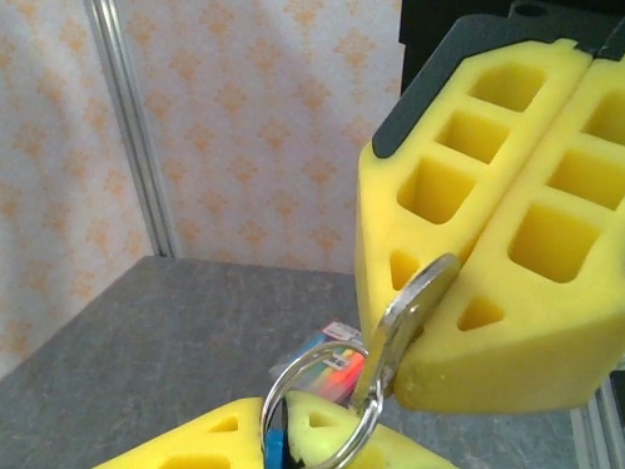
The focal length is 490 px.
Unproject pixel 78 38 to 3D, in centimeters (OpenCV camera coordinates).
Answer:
(-37.4, -31.4, 75.9)

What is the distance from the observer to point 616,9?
98 millimetres

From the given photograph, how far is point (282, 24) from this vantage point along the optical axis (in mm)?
726

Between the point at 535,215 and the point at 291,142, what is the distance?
74.8 cm

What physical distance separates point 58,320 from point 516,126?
0.813m

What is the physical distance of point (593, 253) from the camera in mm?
71

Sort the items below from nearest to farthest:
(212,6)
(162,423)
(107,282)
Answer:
(162,423) → (212,6) → (107,282)

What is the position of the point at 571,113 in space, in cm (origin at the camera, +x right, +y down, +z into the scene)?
(4.2, -1.9, 8.2)

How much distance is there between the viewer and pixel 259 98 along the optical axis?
0.789m

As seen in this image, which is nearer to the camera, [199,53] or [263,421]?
[263,421]

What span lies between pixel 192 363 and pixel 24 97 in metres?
0.448

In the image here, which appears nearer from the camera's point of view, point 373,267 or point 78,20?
point 373,267

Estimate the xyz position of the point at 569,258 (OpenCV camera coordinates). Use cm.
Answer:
(3.9, 0.4, 7.8)

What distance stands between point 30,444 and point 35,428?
0.026m

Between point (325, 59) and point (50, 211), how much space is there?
0.477 m

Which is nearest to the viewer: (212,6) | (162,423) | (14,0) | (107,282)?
(162,423)

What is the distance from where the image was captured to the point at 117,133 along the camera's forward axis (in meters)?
0.857

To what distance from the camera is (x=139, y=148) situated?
87.7cm

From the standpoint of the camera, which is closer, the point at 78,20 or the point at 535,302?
the point at 535,302

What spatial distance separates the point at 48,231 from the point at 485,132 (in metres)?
0.775

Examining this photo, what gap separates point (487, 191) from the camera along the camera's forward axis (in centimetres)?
7.9

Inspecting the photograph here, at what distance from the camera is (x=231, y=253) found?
0.953 m

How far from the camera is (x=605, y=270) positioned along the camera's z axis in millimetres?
70
